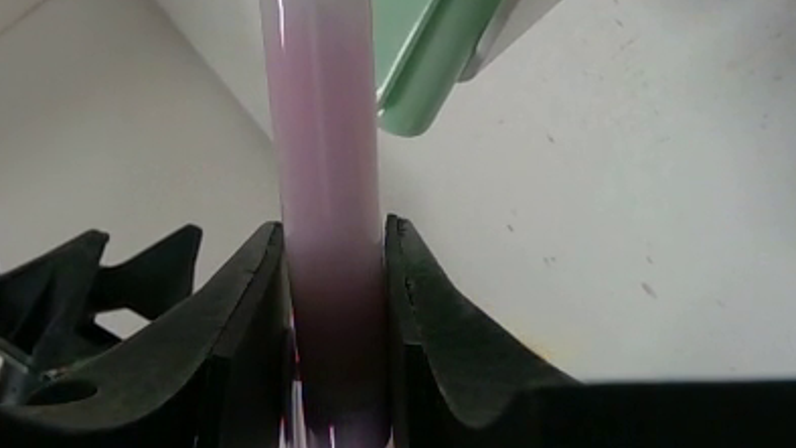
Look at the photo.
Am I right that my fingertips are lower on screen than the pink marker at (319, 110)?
yes
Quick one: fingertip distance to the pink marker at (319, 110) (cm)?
5 cm
